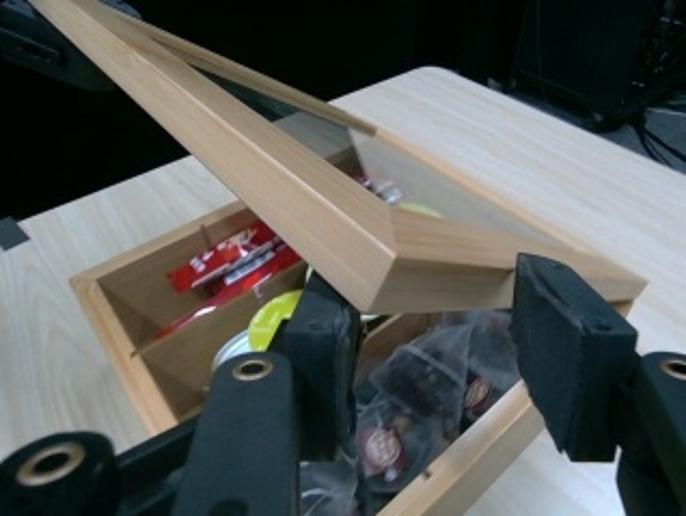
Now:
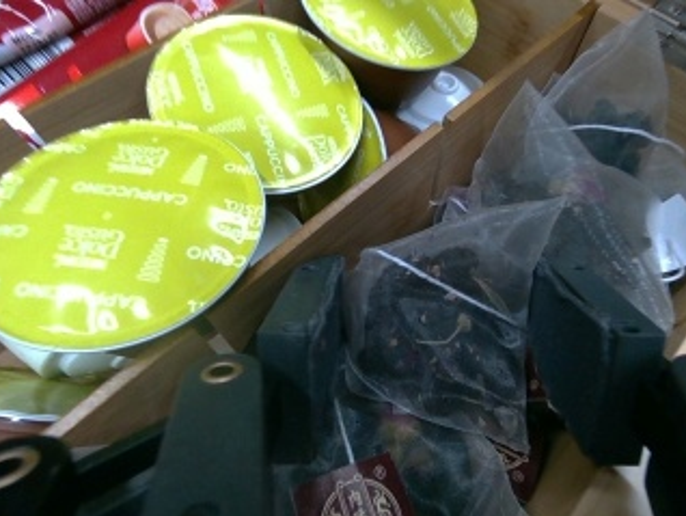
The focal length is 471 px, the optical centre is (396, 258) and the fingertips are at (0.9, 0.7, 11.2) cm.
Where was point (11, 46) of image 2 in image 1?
[251, 256]
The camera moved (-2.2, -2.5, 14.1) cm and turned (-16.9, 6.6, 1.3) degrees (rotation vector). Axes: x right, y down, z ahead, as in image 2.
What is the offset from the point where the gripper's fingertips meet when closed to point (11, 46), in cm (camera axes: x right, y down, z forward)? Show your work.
In image 1: (251, 256)
Lens distortion: small
Corrected for the turn = (251, 256) rotated by (16.9, -6.6, -1.3) degrees = (179, 114)
Parallax in x = 179 - 11 = 168 px
Pixels from centre = 179 - 396 = -217 px
Depth = (focal length × move right - pixels from centre × move ahead) / parallax = (471 × (-2.2) - (-217) × 14.1) / 168 = (-1036.2 - (-3059.7)) / 168 = 2023.5 / 168 = 12.0 cm
Right of the camera = (x - centre x) × depth / focal length = (11 - 396) × 12.0 / 471 = -9.8 cm
Down from the camera = (y - centre y) × depth / focal length = (46 - 258) × 12.0 / 471 = -5.4 cm
From the fingertips = (right, down, depth) - fingertips = (-9.8, -5.4, 12.0) - (0.9, 0.7, 11.2) = (-10.7, -6.1, 0.8) cm
Would the fingertips close on that exact spot? no
